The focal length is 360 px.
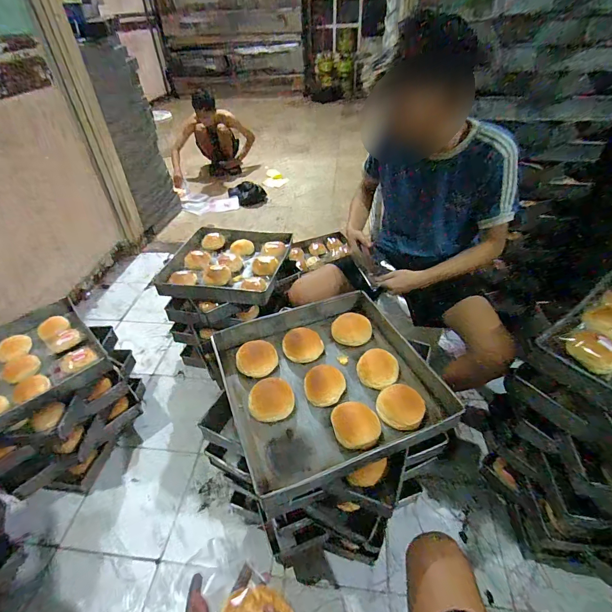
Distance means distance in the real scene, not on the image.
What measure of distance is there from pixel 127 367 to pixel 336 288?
87.7 cm

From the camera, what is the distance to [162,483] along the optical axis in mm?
1170

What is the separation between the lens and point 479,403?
1.31 metres

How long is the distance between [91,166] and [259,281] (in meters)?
1.49

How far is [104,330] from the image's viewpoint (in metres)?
1.26

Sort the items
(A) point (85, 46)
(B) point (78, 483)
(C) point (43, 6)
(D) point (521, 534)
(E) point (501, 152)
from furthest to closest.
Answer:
(A) point (85, 46)
(C) point (43, 6)
(B) point (78, 483)
(D) point (521, 534)
(E) point (501, 152)

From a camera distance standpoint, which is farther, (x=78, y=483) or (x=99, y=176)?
(x=99, y=176)

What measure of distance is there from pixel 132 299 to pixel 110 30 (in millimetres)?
1652

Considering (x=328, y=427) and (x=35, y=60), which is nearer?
(x=328, y=427)

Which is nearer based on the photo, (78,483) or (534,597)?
(534,597)

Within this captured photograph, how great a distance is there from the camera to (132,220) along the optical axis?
2370 millimetres

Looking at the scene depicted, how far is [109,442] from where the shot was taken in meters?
1.25

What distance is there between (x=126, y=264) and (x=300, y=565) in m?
2.05

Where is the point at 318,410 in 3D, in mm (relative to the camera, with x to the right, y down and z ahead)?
(25, 221, 755)

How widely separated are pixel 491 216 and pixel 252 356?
78.0 cm

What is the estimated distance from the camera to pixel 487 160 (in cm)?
95.9

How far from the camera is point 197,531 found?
108.9 cm

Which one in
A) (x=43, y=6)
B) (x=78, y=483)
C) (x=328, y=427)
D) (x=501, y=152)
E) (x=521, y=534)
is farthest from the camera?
(x=43, y=6)

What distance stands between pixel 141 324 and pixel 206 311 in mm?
757

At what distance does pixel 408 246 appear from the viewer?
1.25m

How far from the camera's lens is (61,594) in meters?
0.98

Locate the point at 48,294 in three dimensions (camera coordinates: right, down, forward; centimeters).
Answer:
(-130.4, -5.8, 180.9)

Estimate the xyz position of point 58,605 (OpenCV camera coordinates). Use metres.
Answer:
(-0.670, 0.812, 0.967)
